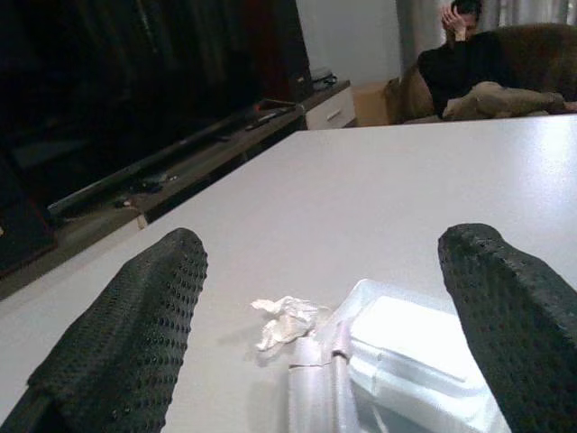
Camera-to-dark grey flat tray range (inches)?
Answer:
This photo doesn't show any dark grey flat tray.
Give the pixel coordinates of a crumpled tissue.
Answer:
(284, 317)
